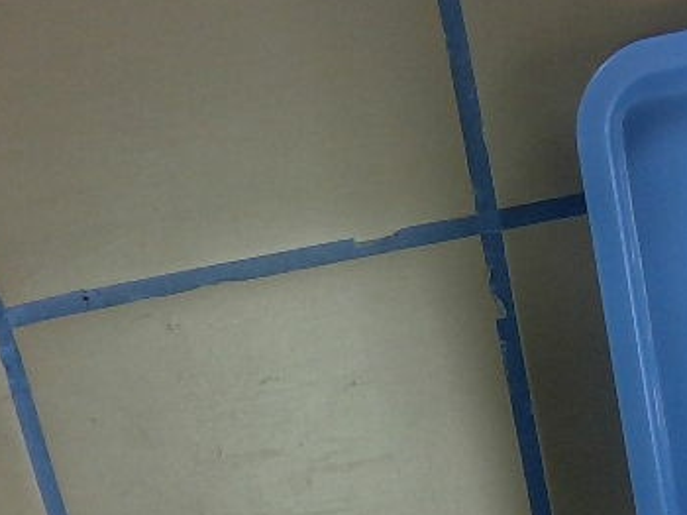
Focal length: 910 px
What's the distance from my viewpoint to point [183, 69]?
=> In camera coordinates, point [183, 69] has a depth of 46.4 cm.
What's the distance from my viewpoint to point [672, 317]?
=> In camera coordinates, point [672, 317] has a depth of 44.6 cm.
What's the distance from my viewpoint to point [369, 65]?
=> In camera coordinates, point [369, 65] has a depth of 45.1 cm.
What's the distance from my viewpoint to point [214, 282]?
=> In camera coordinates, point [214, 282] has a depth of 47.2 cm.
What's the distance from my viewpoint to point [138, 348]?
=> In camera coordinates, point [138, 348] has a depth of 48.2 cm.
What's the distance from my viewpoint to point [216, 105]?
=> In camera coordinates, point [216, 105] has a depth of 46.3 cm.
